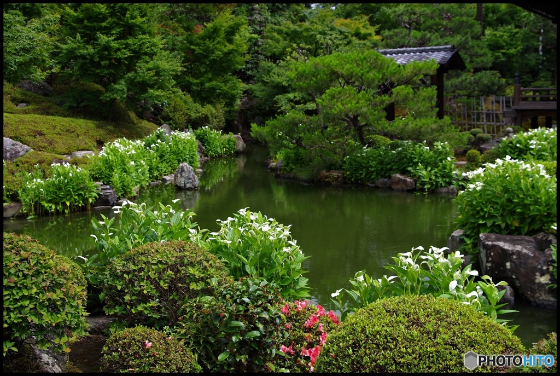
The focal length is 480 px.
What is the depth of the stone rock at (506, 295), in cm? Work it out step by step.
Opposite edges: (505, 285), (505, 302)
True span ≈ 18.0 cm
Span in pixels = 302 − 285 = 17 px
Depth = focal length × true span ÷ span in pixels = 480 × 18.0 ÷ 17 = 508.2 cm
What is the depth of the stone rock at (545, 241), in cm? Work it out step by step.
Opposite edges: (537, 246), (555, 235)
True span ≈ 22.2 cm
Span in pixels = √((555 − 537)² + (246 − 235)²) = 21 px
Depth = focal length × true span ÷ span in pixels = 480 × 22.2 ÷ 21 = 507.4 cm
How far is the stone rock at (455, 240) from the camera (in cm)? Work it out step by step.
Opposite edges: (457, 229), (454, 251)
True span ≈ 28.9 cm
Span in pixels = √((457 − 454)² + (251 − 229)²) = 22 px
Depth = focal length × true span ÷ span in pixels = 480 × 28.9 ÷ 22 = 630.5 cm
